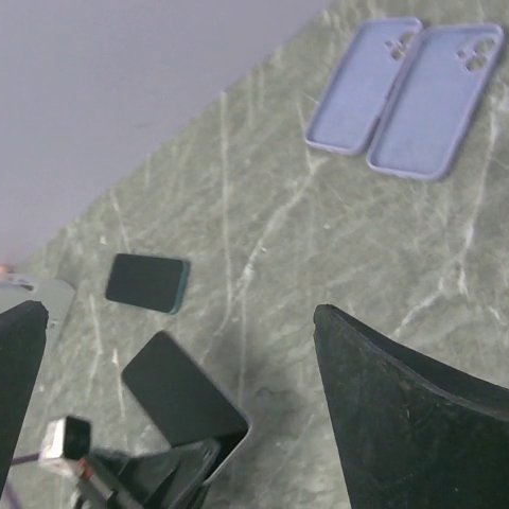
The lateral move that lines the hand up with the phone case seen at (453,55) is 25.0 centimetres to the right.
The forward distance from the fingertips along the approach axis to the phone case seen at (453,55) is 34.2 centimetres.
